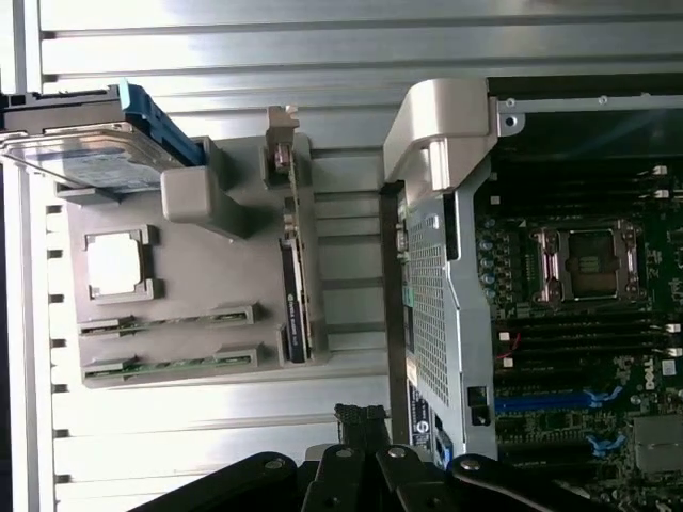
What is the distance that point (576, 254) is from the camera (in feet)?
1.200

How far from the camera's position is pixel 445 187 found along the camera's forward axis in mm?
222

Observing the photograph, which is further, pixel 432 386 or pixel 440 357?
pixel 432 386

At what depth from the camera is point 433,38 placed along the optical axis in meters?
0.391

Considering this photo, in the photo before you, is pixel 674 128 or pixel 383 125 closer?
pixel 674 128

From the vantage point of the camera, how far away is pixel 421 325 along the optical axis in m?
0.302

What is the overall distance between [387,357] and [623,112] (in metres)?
0.241

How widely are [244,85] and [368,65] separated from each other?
11.6 centimetres

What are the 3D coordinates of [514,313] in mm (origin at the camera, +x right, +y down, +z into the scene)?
(152, 46, 365)

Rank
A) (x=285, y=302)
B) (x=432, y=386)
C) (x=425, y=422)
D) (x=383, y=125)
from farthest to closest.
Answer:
1. (x=383, y=125)
2. (x=425, y=422)
3. (x=285, y=302)
4. (x=432, y=386)

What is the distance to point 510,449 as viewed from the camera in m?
0.361

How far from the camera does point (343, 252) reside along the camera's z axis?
15.04 inches

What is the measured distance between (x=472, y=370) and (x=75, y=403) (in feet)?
1.145

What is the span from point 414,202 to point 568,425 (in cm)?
24.4

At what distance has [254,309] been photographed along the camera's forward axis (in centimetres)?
35.4

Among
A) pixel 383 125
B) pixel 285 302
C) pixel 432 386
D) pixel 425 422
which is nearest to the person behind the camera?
pixel 432 386

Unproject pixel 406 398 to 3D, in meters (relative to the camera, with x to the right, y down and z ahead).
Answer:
(0.056, 0.118, 0.361)

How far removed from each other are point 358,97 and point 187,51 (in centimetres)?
16.3

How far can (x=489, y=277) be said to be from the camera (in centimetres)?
36.0

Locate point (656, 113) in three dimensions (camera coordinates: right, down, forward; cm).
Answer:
(19.8, -9.2, 26.0)

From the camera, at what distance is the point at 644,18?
1.286ft

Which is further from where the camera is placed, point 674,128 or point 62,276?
point 62,276

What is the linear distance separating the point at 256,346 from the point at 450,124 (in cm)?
24.1
